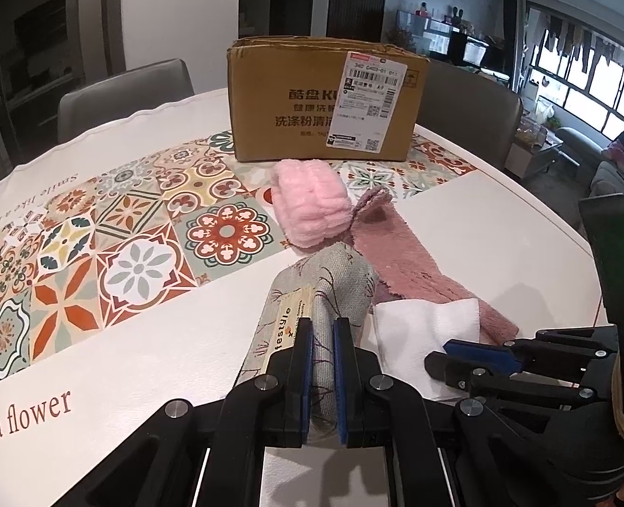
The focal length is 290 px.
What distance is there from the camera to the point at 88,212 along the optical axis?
282mm

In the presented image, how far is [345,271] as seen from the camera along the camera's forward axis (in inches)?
4.92

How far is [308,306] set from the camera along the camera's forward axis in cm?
11.5

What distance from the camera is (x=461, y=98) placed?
0.479 metres

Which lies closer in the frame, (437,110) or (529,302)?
(529,302)

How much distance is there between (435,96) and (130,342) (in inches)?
26.00

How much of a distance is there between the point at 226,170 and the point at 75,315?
242mm

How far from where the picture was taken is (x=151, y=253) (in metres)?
0.241

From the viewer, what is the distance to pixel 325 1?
74.19 inches

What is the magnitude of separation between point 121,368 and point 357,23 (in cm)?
303.3

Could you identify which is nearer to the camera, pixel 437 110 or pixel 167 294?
pixel 167 294

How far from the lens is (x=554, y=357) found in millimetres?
114

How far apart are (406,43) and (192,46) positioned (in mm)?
2322

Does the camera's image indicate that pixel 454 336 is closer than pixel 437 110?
Yes

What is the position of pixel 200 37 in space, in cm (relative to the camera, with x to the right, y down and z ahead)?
(-56.1, -105.6, 107.0)

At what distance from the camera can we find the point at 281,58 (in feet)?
0.855

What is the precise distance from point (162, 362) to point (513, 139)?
618mm

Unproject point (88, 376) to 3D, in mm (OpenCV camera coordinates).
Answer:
(-165, 90, 154)

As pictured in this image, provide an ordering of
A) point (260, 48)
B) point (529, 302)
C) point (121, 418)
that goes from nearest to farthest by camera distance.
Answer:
point (121, 418), point (529, 302), point (260, 48)

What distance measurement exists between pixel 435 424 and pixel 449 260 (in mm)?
217

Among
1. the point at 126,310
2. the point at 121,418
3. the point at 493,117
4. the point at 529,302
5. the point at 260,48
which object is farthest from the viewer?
the point at 493,117

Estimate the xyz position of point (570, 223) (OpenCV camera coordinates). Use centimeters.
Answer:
(199.0, -23.5, 158.8)

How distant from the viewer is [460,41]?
102.99 inches
